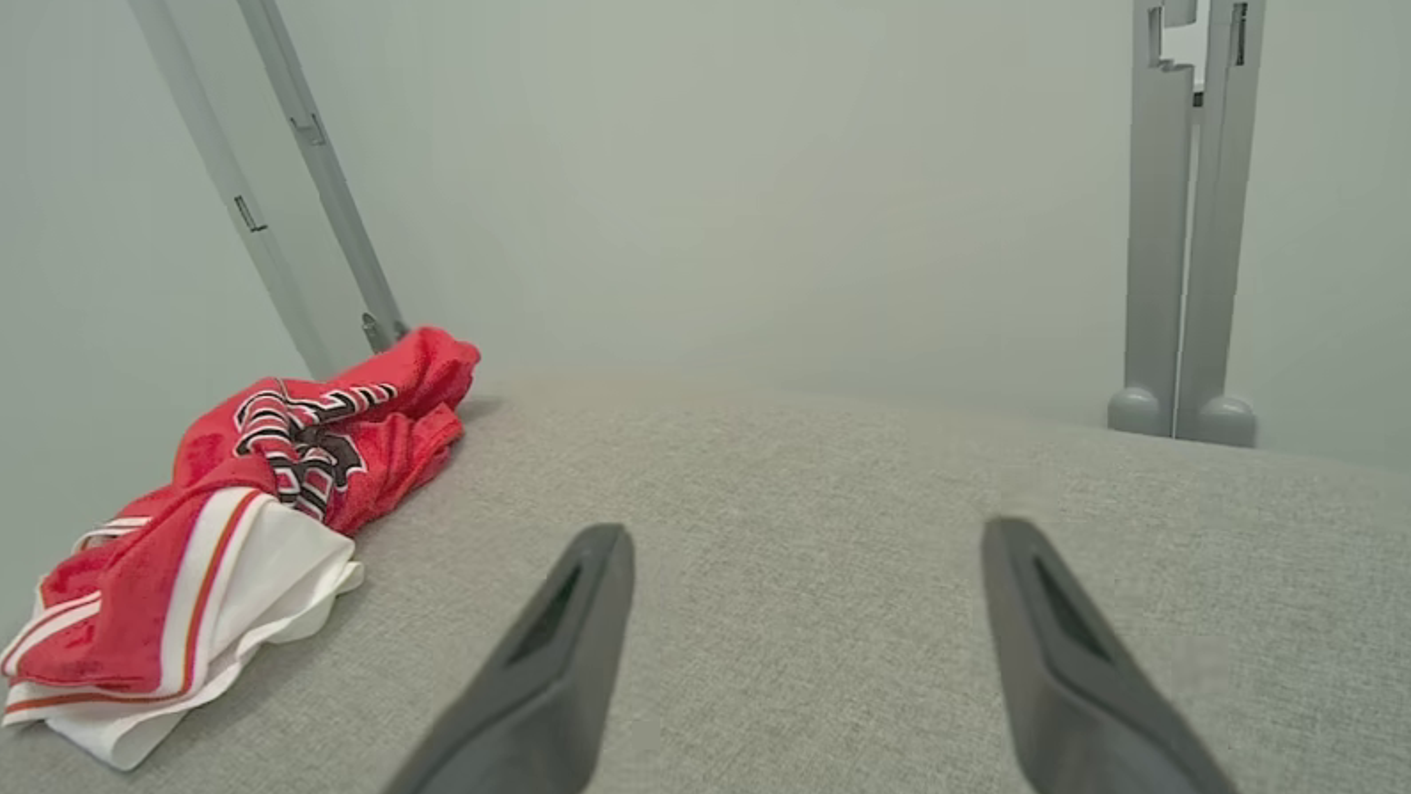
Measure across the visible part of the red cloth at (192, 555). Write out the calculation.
Physical size ≈ 28.0 cm
Endpoints: (13, 713), (445, 334)
Size in the image = sqrt((445 - 13)^2 + (713 - 334)^2) = 575 px
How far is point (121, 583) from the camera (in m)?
0.32
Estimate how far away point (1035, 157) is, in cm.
63.7
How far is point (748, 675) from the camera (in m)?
0.28
